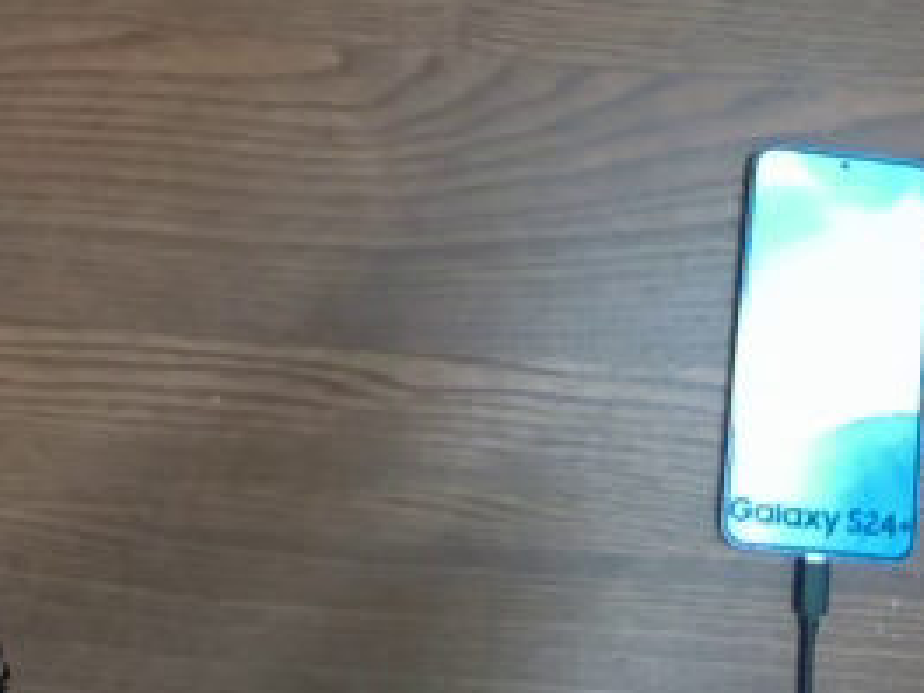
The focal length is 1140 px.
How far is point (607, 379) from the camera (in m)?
0.446
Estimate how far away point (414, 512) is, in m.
0.435
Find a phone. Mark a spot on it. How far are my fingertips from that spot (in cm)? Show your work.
Where the fingertips would meet: pixel (547, 660), depth ≈ 9.5 cm
Phone: pixel (841, 208), depth ≈ 45.4 cm
Forward = object depth − fingertip depth = 45.4 − 9.5 = 35.9 cm
Right of the fingertips ≈ 11.3 cm
Down from the fingertips ≈ -5.3 cm
Distance = √(forward² + right² + down²) = √(35.9² + 11.3² + (-5.3)²) = 38.0 cm
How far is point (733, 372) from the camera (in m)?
0.446
